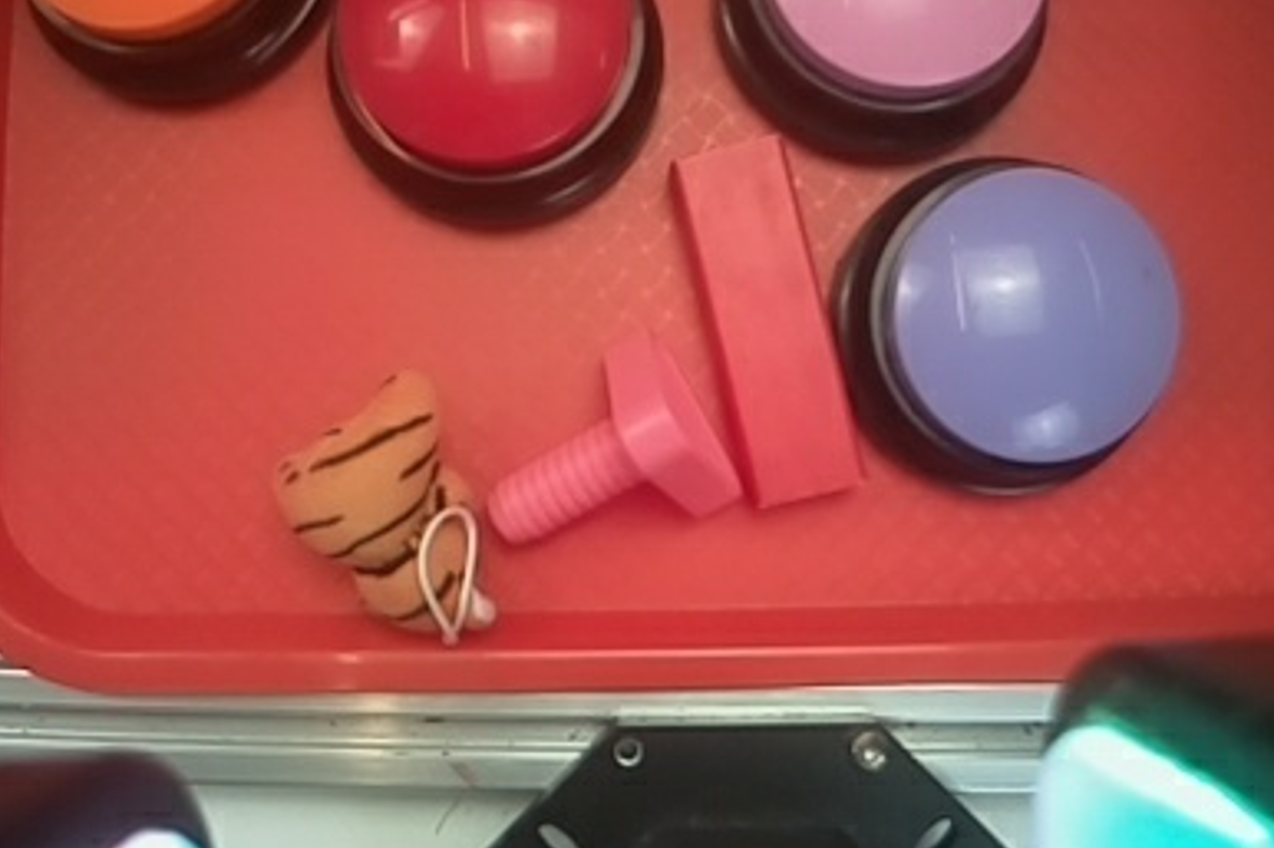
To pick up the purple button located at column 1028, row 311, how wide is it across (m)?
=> 0.076 m.
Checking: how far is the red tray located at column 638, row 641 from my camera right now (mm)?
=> 284 mm.
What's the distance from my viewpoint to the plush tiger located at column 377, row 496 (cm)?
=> 27.7 cm.
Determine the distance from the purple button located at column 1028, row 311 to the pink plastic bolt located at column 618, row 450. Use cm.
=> 10.7 cm.
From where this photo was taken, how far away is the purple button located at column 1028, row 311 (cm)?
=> 26.1 cm.
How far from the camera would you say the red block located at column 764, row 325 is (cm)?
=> 28.3 cm.
